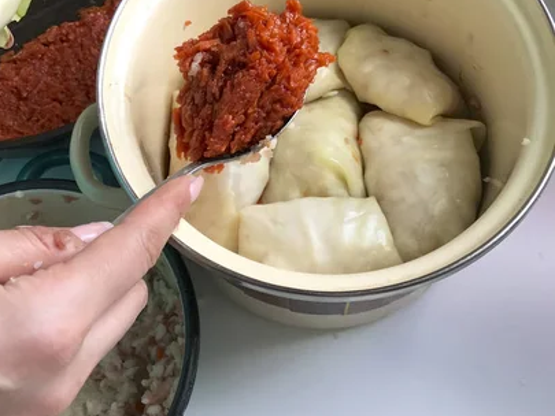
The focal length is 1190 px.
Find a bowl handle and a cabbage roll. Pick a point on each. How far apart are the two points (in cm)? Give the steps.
Bowl handle: at (87, 166), depth ≈ 74.1 cm
Cabbage roll: at (318, 236), depth ≈ 72.5 cm
Offset in the image plane ≈ 15.0 cm
Depth offset = 74.1 - 72.5 = 1.6 cm
Distance = √(offset in the image plane² + depth offset²) = √(15.0² + 1.6²) = 15.1 cm
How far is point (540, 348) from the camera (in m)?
0.781
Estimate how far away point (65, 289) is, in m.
0.564
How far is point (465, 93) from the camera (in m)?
0.812
